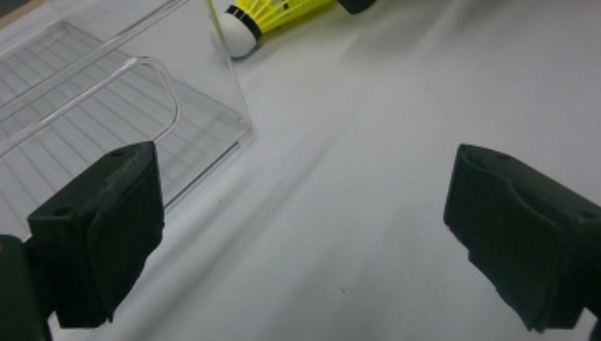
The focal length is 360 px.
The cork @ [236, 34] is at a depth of 22.2 cm.
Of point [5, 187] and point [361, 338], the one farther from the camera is point [5, 187].
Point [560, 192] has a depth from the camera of 7.5 cm.
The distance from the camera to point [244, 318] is 12.8 cm.
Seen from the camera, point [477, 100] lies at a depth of 17.8 cm.
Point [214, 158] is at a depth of 17.8 cm.
